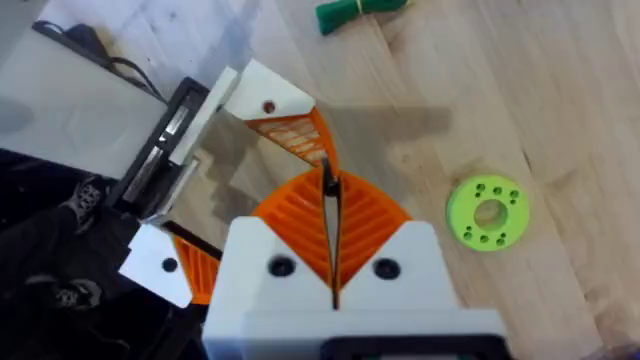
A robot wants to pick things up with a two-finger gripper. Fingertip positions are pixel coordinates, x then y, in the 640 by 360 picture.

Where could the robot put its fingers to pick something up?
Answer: [[467, 255], [485, 206]]

